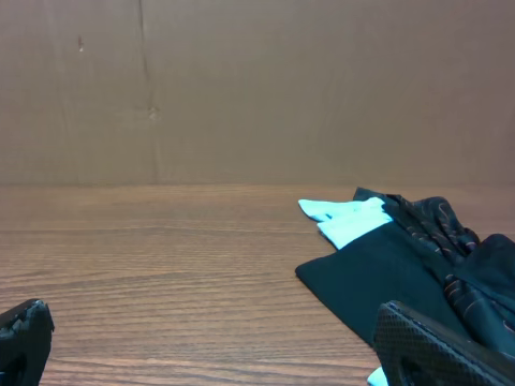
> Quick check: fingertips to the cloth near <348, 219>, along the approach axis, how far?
351 mm.
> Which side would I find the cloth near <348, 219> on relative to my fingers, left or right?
Right.
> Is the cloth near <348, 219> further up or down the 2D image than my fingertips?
Up.
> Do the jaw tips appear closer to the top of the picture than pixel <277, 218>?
No.
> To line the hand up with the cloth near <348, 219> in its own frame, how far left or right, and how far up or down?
Right: 185 mm / down: 164 mm.
